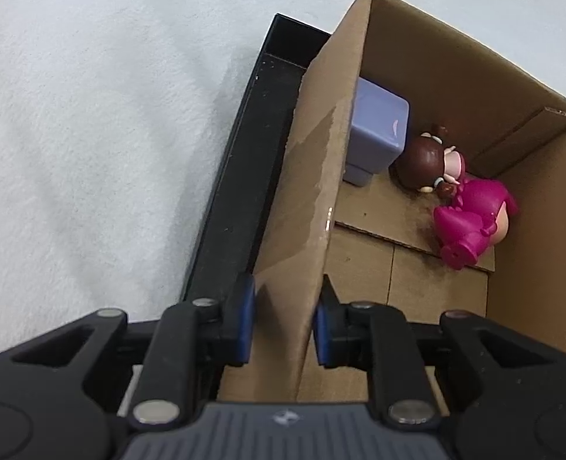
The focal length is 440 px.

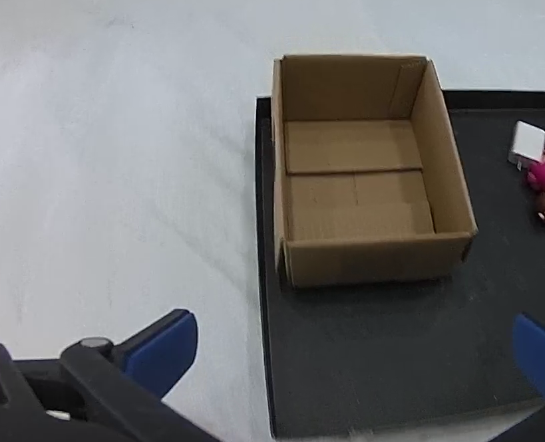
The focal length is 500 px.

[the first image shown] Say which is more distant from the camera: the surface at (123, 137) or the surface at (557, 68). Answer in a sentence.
Out of the surface at (123, 137) and the surface at (557, 68), the one further from the camera is the surface at (557, 68).
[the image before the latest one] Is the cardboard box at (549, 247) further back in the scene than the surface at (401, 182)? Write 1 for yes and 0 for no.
0
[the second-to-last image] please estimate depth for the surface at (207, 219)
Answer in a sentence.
In camera coordinates, the surface at (207, 219) has a depth of 20.5 cm.
